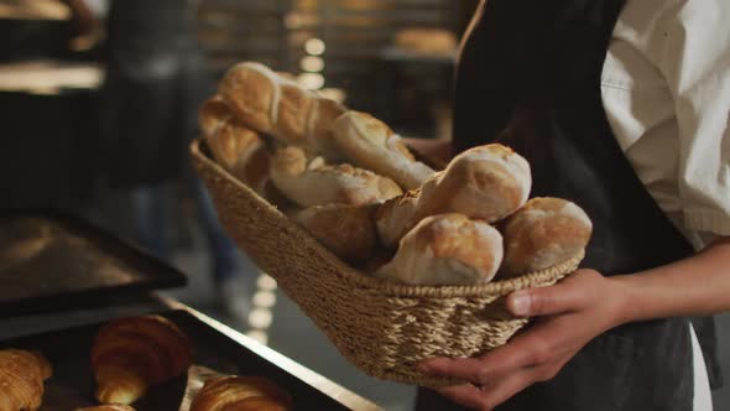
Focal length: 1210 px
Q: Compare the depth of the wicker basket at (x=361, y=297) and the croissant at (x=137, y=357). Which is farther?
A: the croissant
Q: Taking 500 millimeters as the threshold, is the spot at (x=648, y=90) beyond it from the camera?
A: yep
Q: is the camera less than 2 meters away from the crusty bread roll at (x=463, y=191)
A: yep
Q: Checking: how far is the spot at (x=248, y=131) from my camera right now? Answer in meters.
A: around 1.355 meters
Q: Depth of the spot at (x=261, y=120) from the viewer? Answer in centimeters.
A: around 134.6 centimeters
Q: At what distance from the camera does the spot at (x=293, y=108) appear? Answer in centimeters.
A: around 131.8 centimeters
